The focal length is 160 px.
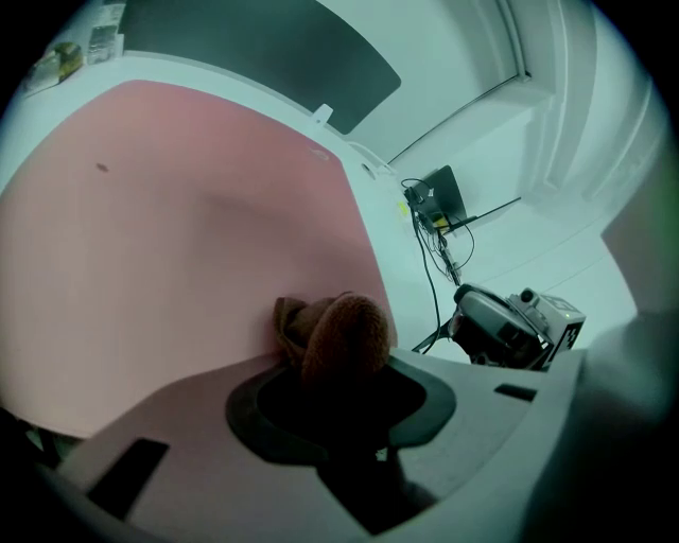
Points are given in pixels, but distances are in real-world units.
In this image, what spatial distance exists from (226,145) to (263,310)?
0.185m

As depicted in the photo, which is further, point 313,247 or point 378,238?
point 378,238

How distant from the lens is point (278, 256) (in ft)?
0.433

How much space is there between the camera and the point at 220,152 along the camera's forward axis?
0.401 ft

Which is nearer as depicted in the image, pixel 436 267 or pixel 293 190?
pixel 293 190

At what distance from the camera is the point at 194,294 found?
79mm

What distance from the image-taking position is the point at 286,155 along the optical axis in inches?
7.75

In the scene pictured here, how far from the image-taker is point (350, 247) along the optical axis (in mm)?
210

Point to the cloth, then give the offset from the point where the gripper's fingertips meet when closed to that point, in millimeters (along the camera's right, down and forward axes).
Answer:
(343, 335), offset (-6, -24, -40)

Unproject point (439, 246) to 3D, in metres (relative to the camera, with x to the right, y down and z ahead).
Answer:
(0.574, -0.140, 0.827)

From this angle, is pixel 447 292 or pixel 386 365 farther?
pixel 447 292

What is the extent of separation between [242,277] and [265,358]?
59 mm

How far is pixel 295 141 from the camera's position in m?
0.229

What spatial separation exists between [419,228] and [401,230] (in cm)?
26.7

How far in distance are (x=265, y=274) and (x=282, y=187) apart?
111 millimetres

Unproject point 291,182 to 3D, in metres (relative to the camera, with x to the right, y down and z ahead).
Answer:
(-0.060, -0.109, 0.179)

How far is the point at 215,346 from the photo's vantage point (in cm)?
7.7

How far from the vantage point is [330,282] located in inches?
6.38
